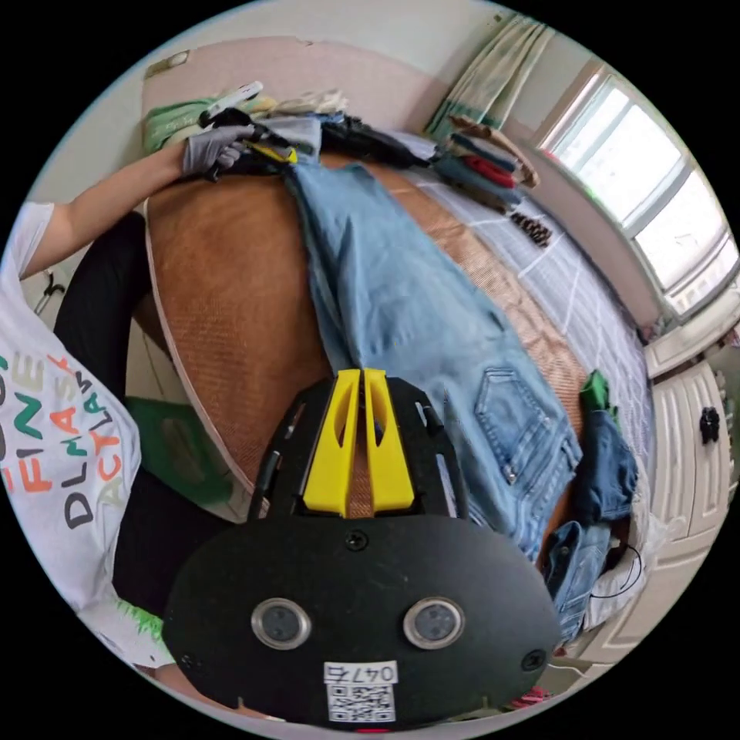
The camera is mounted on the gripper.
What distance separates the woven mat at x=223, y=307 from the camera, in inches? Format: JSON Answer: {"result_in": 13.1}
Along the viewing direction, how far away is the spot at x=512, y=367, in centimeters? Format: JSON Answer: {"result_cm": 46.0}
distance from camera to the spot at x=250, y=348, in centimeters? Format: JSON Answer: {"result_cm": 32.6}
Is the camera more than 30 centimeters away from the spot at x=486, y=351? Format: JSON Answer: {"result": true}
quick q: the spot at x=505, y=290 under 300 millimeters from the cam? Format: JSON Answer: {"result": false}
